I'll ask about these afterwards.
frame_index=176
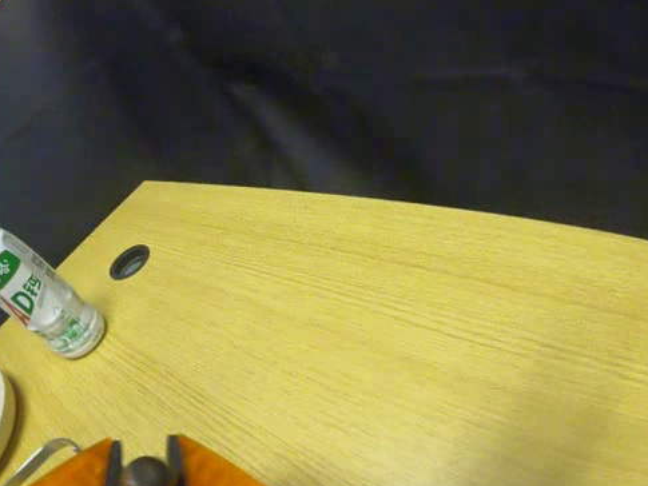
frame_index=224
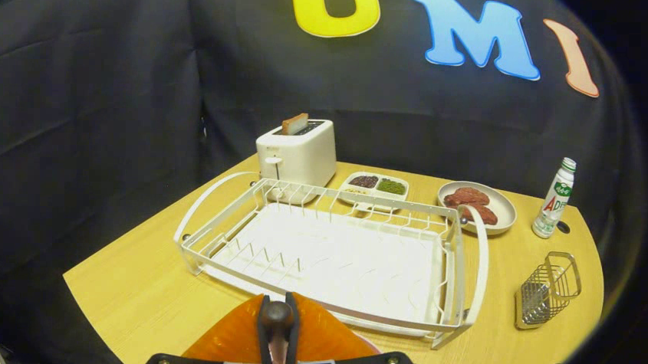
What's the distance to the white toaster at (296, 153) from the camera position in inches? 19.9
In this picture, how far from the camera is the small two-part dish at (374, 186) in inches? 24.9
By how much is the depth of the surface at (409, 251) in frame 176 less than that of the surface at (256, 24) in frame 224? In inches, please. 15.0
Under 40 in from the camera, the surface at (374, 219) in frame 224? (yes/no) yes
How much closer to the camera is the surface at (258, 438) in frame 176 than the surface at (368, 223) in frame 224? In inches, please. 8.9
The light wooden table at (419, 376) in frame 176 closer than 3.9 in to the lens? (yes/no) no
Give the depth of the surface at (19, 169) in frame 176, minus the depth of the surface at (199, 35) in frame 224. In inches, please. -11.2
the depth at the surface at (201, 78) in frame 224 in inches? 35.7
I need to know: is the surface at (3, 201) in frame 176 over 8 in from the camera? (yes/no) yes
